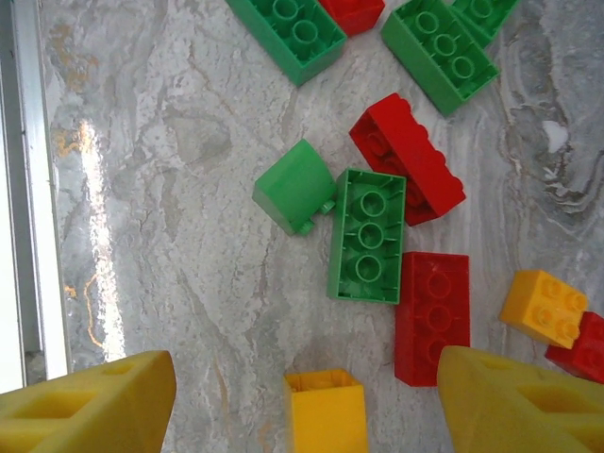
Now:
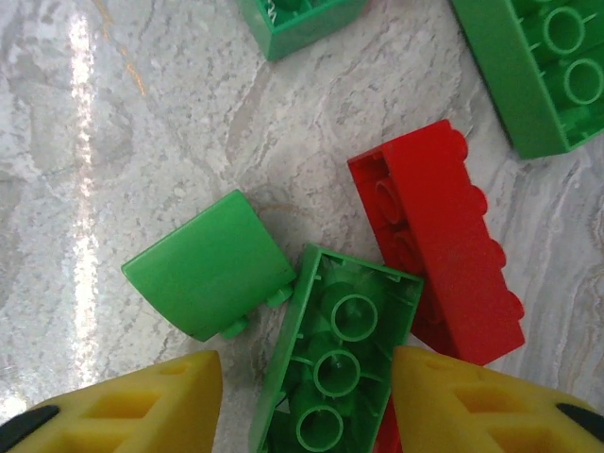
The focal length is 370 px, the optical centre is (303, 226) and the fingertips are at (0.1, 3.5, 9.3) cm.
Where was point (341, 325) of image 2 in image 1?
[367, 209]
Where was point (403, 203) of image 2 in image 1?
[384, 134]
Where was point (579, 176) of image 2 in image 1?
[483, 122]
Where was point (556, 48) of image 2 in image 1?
[443, 53]
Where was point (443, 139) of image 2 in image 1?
[396, 102]
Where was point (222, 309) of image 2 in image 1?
[303, 205]
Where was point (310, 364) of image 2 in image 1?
[354, 234]
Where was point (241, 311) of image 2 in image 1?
[311, 209]
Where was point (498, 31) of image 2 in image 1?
[412, 50]
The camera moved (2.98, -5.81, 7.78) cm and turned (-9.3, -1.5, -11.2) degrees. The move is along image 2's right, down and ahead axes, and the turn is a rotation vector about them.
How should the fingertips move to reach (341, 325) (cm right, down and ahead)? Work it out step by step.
Match in image 1: (367, 209)
Lens distortion: small
Without the rotation = (367, 209) rotated by (9.3, 1.5, 11.2) degrees = (386, 162)
Shift in y = 162 - 325 = -163 px
Pixels from centre = 162 - 226 = -64 px
Depth = (focal length * move down - pixels from centre * move ahead) / shift = (370 * (-5.81) - (-64) * 7.78) / (-163) = (-2149.7 - (-497.92)) / (-163) = -1651.78 / (-163) = 10.1 cm
Right of the camera = (x - centre x) * depth / focal length = (341 - 303) * 10.1 / 370 = 1.0 cm
Down from the camera = (y - centre y) * depth / focal length = (325 - 226) * 10.1 / 370 = 2.7 cm
From the fingertips = (right, down, depth) - fingertips = (1.0, 2.7, 10.1) - (0.1, 3.5, 9.3) = (0.9, -0.8, 0.8) cm
Between the fingers? maybe
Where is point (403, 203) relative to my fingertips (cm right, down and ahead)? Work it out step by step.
Match in image 1: (384, 134)
Lens distortion: small
Without the rotation = (384, 134) rotated by (9.3, 1.5, 11.2) degrees = (422, 86)
Shift in y = 86 - 203 = -117 px
Pixels from centre = 86 - 226 = -140 px
Depth = (focal length * move down - pixels from centre * move ahead) / shift = (370 * (-5.81) - (-140) * 7.78) / (-117) = (-2149.7 - (-1089.2)) / (-117) = -1060.5 / (-117) = 9.1 cm
Right of the camera = (x - centre x) * depth / focal length = (403 - 303) * 9.1 / 370 = 2.5 cm
Down from the camera = (y - centre y) * depth / focal length = (203 - 226) * 9.1 / 370 = -0.6 cm
From the fingertips = (right, down, depth) - fingertips = (2.5, -0.6, 9.1) - (0.1, 3.5, 9.3) = (2.4, -4.1, -0.2) cm
Between the fingers? no
